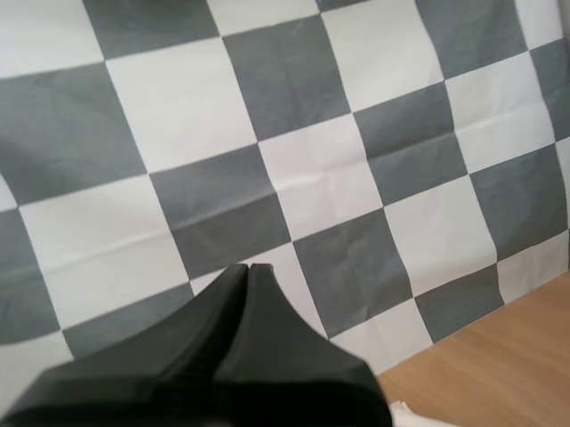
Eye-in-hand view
I want to know how far point (166, 217) is from the camera. Report lengths in centimeters.
44.6
Give me the difference in range between point (516, 28) and point (239, 177), the first being farther. Report lengths in centimeters.
7.4
How far off is point (443, 366) from point (40, 31)? Report lengths in centimeters.
68.3
How far off is point (525, 286) from whoever took this picture? Report lengths in centimeters.
58.5
how far apart point (101, 262) and point (525, 286)
Report lengths in centimeters.
65.5
Depth to point (101, 262), please. Report lengths in centimeters.
42.0
Which is further into the scene, point (40, 31) or point (443, 366)?
point (443, 366)
